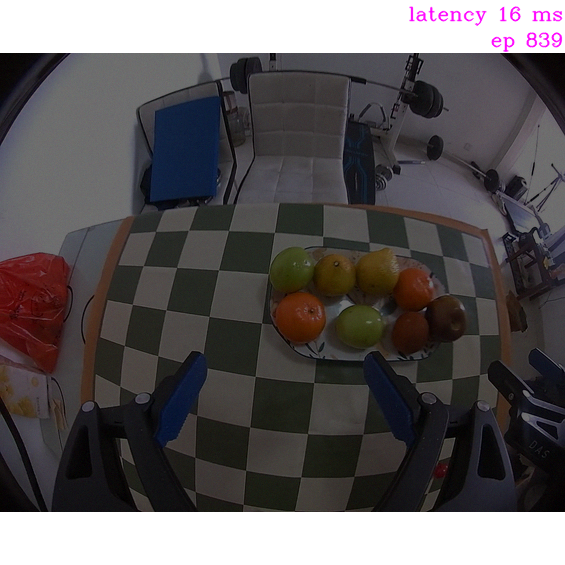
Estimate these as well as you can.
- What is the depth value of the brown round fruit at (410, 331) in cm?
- 23.2cm
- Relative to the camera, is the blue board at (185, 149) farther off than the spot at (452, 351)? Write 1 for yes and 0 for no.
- 1
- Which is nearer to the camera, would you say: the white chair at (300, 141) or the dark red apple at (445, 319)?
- the dark red apple
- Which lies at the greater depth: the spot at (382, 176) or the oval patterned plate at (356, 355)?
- the spot at (382, 176)
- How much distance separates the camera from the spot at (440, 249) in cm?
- 32.8cm
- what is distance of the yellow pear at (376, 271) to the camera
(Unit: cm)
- 25.1cm
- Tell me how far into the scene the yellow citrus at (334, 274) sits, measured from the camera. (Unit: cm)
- 25.4cm
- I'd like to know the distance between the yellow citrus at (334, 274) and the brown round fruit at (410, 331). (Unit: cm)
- 12.1cm
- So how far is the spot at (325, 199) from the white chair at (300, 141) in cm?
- 31.7cm
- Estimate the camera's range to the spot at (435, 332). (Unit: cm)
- 22.6cm
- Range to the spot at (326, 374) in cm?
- 27.2cm
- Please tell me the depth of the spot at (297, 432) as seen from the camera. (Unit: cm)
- 24.7cm
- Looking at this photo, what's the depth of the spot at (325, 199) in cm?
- 72.7cm
